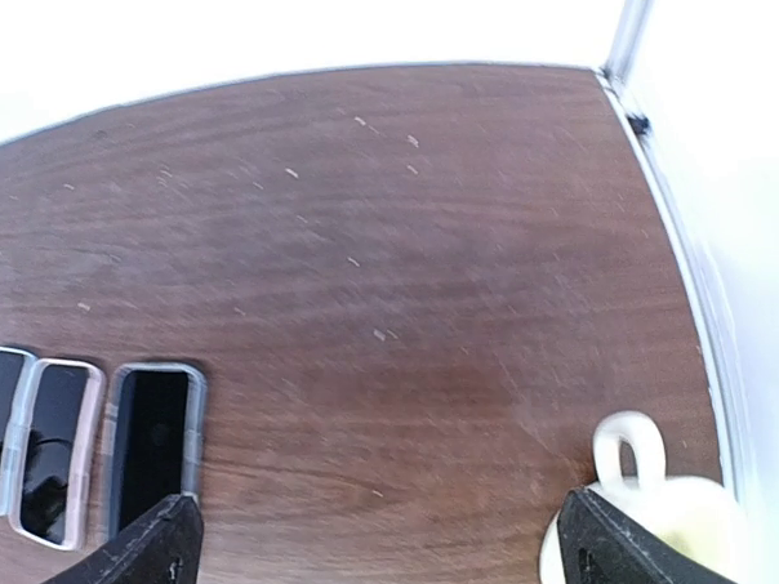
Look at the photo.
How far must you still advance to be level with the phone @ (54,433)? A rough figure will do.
Approximately 14 centimeters.

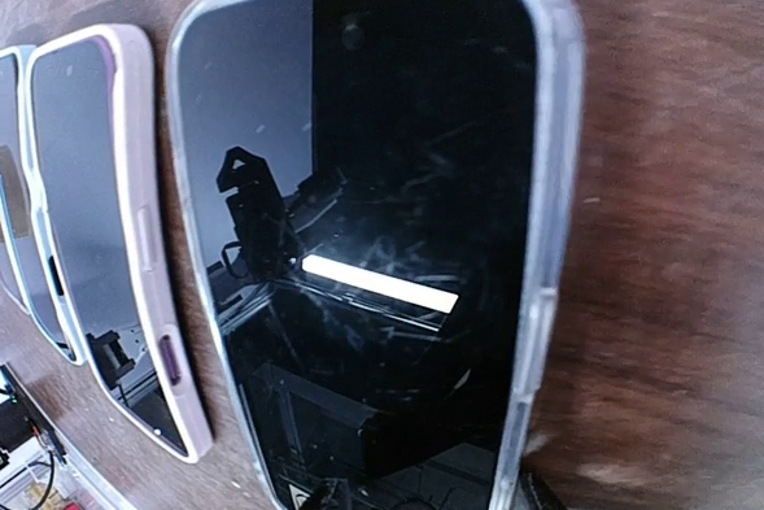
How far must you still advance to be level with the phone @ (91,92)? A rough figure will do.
Approximately 3 centimeters.

